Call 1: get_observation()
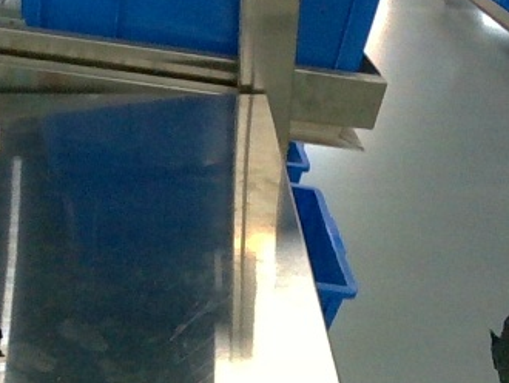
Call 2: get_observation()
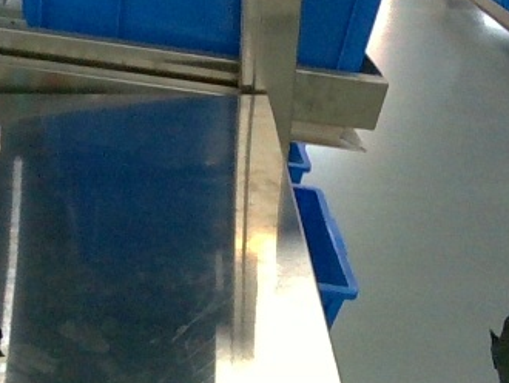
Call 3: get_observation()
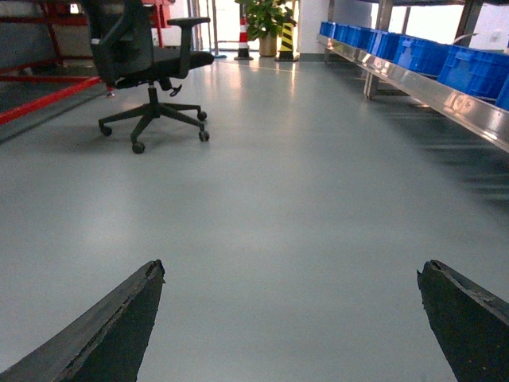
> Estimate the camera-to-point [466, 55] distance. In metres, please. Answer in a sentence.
The distance between the lens and point [466, 55] is 1.239 meters.
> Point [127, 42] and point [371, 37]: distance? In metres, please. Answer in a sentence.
The real-world distance between point [127, 42] and point [371, 37] is approximately 1.584 meters.
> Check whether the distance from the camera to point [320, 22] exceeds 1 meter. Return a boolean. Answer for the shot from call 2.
false
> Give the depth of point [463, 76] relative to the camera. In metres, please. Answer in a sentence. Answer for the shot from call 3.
Seen from the camera, point [463, 76] lies at a depth of 1.261 meters.
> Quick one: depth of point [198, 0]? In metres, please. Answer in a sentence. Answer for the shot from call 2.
The depth of point [198, 0] is 0.777 meters.
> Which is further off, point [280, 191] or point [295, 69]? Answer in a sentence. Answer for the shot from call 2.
Seen from the camera, of point [280, 191] and point [295, 69] the further one is point [295, 69].
